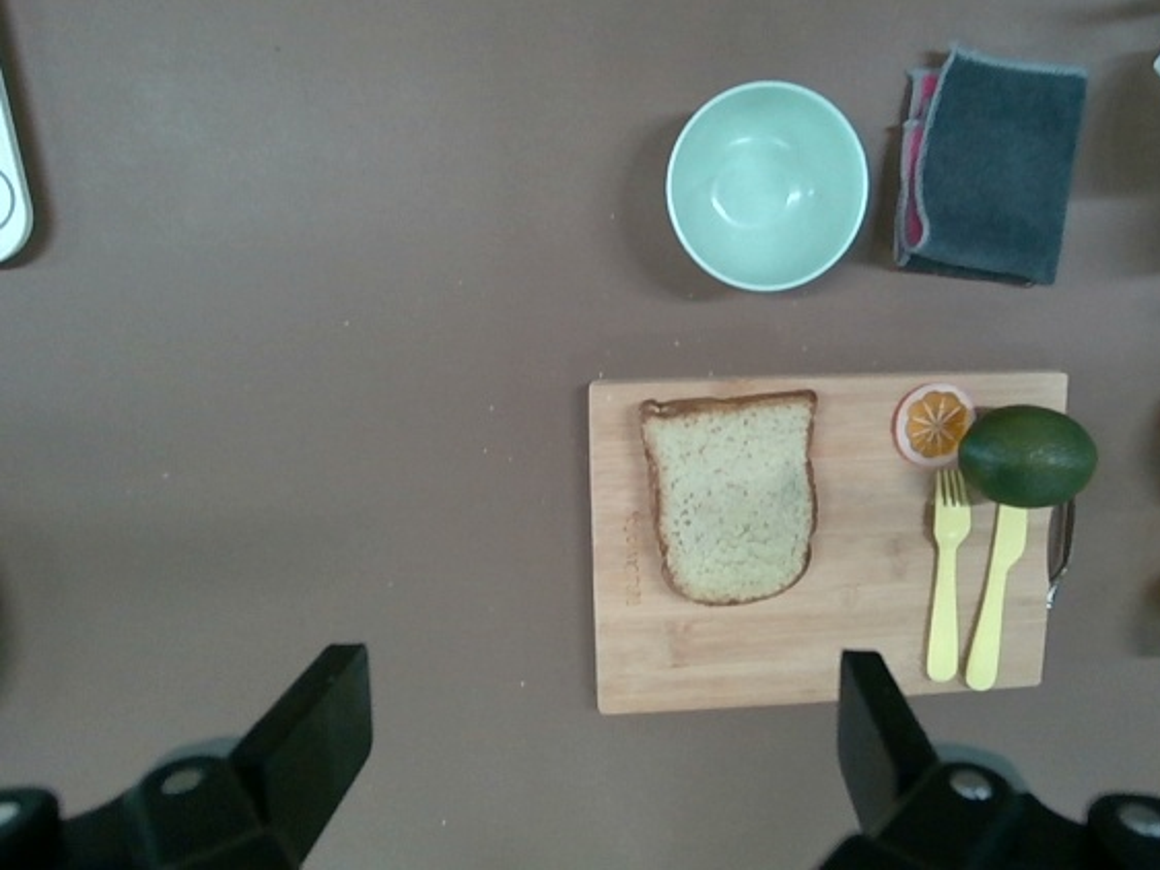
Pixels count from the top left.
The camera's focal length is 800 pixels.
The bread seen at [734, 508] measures 108 mm across.
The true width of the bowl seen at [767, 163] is 119 mm.
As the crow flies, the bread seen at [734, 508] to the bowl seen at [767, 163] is 223 mm.
